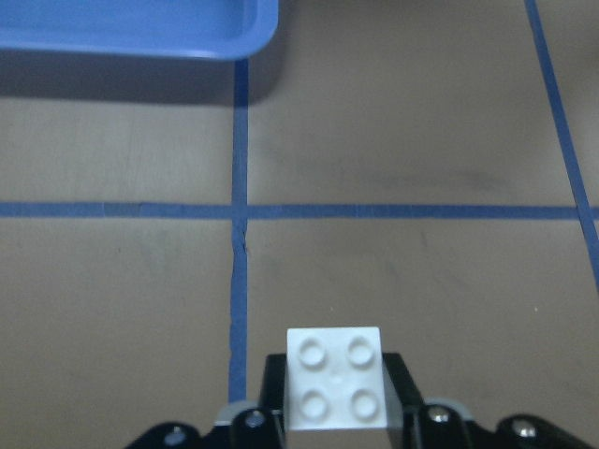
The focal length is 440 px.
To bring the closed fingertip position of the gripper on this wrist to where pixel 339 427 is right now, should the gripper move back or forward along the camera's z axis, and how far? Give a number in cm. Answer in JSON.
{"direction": "back", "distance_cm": 2.4}

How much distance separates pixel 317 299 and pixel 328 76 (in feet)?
0.539

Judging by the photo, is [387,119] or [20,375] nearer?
[20,375]

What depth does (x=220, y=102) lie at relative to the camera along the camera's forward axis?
303 mm

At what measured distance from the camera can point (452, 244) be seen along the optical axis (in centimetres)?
28.5

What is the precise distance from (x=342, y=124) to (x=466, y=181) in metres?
0.095

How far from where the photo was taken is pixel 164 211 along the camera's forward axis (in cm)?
27.5

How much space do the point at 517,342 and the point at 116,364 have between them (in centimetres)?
23.7

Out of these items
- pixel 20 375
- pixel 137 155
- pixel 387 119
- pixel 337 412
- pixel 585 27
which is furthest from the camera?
pixel 585 27

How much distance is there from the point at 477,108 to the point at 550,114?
0.057m

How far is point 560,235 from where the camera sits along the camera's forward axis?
0.294 m

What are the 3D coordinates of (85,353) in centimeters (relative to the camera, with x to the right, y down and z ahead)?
(-12.1, 7.2, 24.4)

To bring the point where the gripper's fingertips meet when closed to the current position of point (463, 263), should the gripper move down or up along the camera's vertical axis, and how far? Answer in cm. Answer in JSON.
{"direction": "up", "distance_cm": 3.3}

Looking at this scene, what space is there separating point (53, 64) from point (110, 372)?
0.212 metres

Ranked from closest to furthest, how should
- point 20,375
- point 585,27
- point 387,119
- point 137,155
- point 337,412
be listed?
point 337,412 < point 20,375 < point 137,155 < point 387,119 < point 585,27

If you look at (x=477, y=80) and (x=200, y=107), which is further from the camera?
(x=477, y=80)

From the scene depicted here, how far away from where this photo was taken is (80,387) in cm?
23.8

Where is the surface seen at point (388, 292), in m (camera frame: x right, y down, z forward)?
(0.054, 0.042, 0.271)

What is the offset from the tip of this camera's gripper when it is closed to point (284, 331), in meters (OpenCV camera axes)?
(-0.021, 0.006, 0.097)

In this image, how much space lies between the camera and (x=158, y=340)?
0.250 meters

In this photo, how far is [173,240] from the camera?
0.883ft

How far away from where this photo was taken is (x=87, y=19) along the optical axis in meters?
0.314

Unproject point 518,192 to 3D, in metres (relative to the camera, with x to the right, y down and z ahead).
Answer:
(0.151, -0.022, 0.302)

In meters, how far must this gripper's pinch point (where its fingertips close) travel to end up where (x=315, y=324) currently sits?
0.100

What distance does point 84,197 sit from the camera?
0.273 m

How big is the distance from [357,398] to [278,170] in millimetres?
179

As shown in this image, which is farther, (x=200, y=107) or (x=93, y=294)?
(x=200, y=107)
